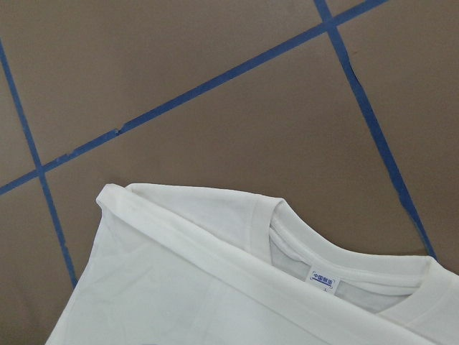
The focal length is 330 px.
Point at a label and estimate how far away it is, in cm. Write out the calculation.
Position in the image: (319, 278)
Edges: (309, 273), (337, 287)
Apparent span = √((337 − 309)² + (287 − 273)²) = 31 px
True span ≈ 3.0 cm
Distance from the camera = focal length × true span / apparent span = 330 × 3.0 / 31 = 31.9 cm
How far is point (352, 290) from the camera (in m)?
0.323
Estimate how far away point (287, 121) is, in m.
0.344
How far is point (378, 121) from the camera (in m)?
0.320
